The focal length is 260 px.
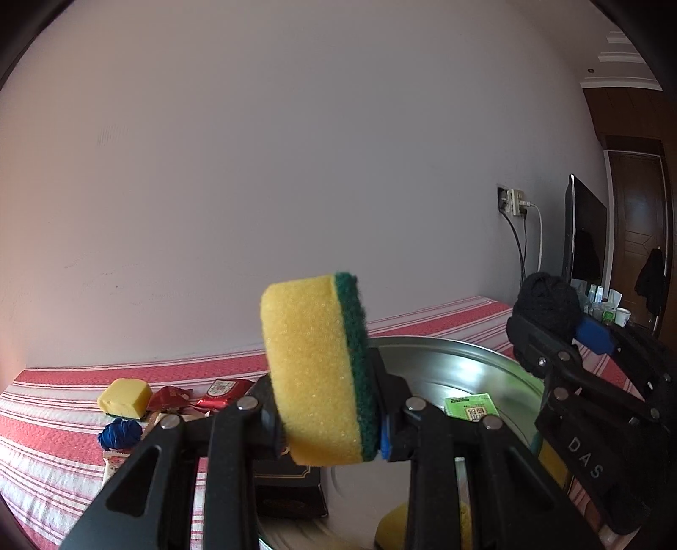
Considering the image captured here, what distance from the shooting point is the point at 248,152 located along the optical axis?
372 mm

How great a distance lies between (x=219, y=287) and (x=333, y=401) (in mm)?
374

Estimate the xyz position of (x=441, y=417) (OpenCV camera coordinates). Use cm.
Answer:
(3.5, 3.9, 7.0)

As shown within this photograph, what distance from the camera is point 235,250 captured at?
1.322 ft

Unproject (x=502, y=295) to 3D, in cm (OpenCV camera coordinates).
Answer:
(57.9, 1.3, 74.7)

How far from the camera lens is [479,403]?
0.21 m

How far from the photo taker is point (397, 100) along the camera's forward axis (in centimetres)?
45.3

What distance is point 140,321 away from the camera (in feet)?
1.16

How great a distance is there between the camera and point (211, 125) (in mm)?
332

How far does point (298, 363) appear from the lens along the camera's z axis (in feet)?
0.28

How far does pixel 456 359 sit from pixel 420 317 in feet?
0.97

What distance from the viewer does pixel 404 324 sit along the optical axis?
0.52m

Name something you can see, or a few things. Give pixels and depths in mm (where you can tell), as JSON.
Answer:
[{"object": "red-striped cloth", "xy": [50, 444]}, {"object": "plain yellow sponge block", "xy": [125, 398], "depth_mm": 216}, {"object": "round metal tin", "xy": [457, 360], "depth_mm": 268}, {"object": "small blue yarn ball", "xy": [120, 434]}]

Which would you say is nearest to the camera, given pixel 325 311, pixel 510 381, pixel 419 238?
pixel 325 311

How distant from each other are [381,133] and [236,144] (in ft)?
0.95

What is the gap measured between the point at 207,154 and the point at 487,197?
0.72 m

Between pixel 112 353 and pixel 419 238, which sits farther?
pixel 419 238

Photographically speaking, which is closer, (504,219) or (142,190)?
(142,190)
